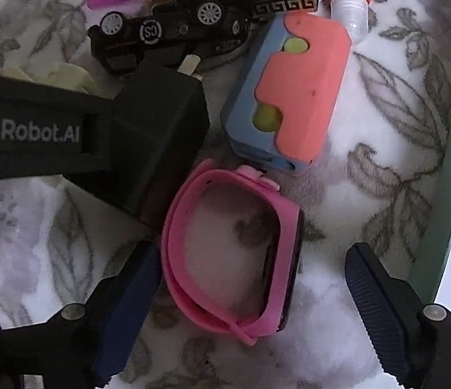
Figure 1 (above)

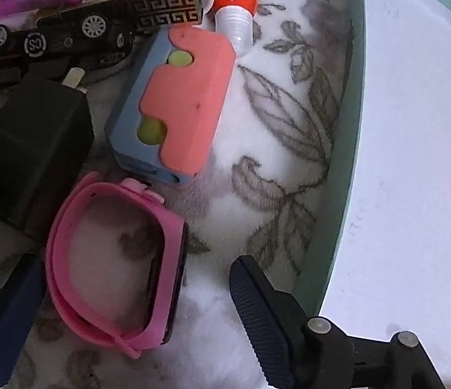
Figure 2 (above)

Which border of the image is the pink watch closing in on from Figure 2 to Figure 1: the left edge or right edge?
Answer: right edge
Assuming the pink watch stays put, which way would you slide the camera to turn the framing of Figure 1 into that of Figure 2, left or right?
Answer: right
